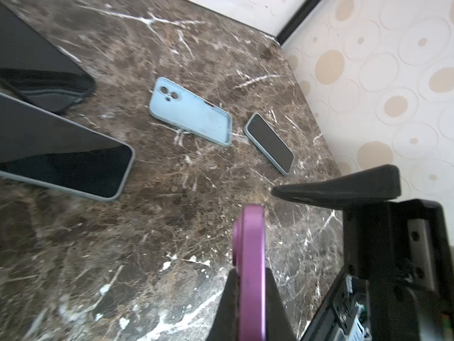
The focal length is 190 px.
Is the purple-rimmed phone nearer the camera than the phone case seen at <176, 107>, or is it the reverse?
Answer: Closer: the purple-rimmed phone
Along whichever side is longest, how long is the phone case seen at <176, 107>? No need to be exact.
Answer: 0.15 m end to end.
